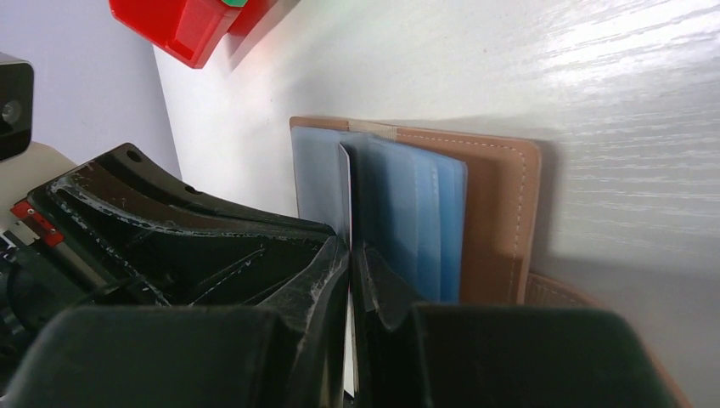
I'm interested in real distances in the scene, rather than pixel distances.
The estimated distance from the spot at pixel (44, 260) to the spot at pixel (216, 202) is 0.073 m.
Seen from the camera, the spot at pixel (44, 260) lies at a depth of 0.145 m.
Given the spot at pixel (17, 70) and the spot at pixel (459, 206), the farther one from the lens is the spot at pixel (17, 70).
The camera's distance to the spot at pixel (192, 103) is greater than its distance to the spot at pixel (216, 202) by 0.268 m.
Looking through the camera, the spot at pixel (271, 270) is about 0.179 m away.
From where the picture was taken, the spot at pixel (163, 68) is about 0.579 m away.
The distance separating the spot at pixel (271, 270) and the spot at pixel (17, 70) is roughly 0.136 m.
